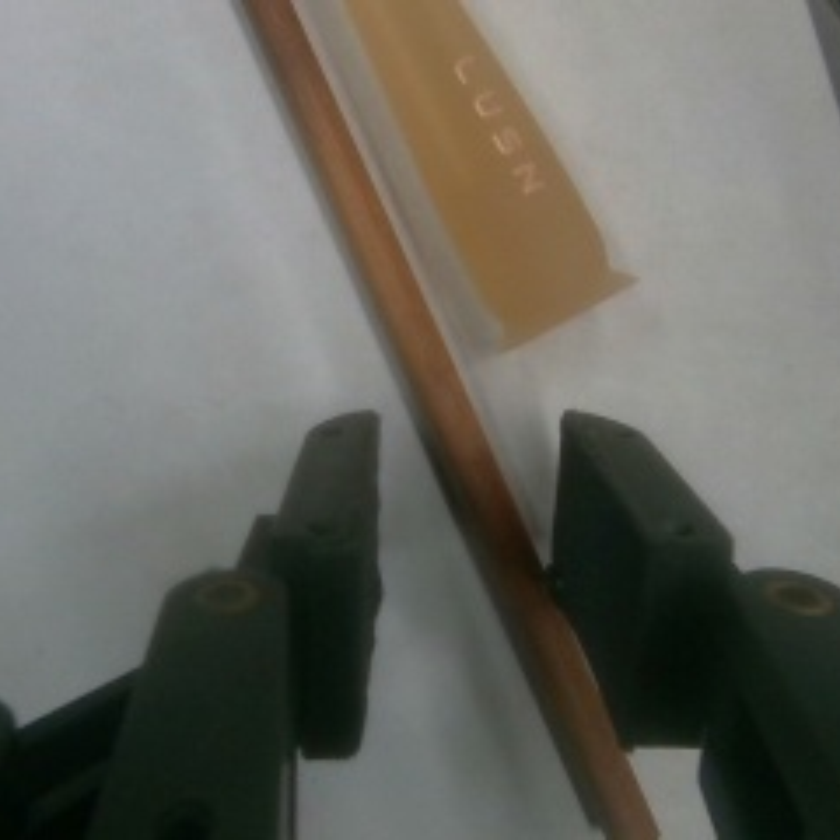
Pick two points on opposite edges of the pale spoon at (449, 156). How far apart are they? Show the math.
Real span ≈ 2.3 cm
Edge pixels: (390, 186), (531, 116)
Apparent span = √((531 - 390)² + (186 - 116)²) = 157 px
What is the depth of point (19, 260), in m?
0.112
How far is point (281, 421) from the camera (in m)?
0.115
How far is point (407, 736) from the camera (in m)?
0.119
